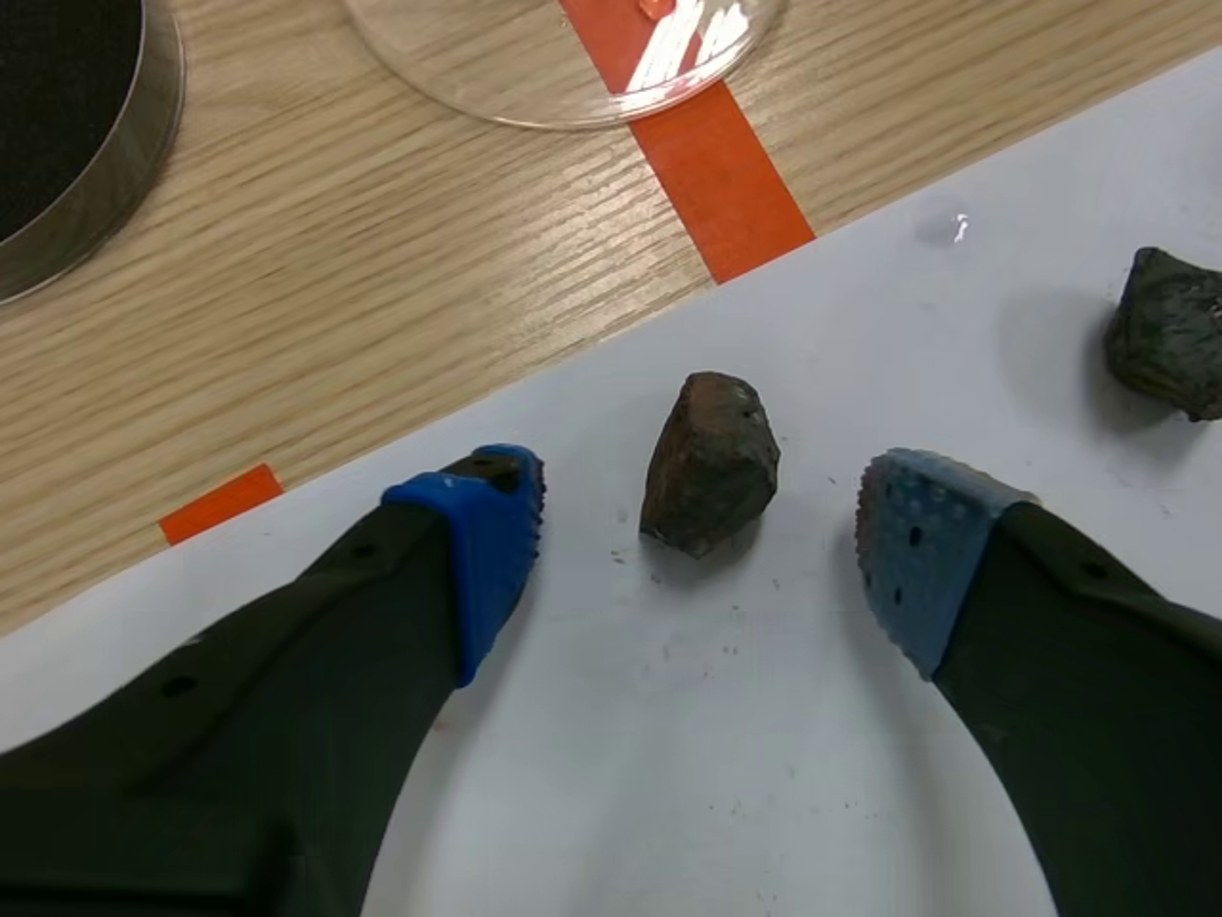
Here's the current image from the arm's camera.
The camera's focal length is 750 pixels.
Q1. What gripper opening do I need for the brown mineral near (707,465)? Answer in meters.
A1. 0.019

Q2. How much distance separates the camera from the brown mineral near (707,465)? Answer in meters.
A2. 0.107

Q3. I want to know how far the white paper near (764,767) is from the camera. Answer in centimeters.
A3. 11.9

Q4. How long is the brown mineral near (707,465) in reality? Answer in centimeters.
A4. 2.7

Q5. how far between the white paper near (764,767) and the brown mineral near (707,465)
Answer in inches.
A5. 2.0

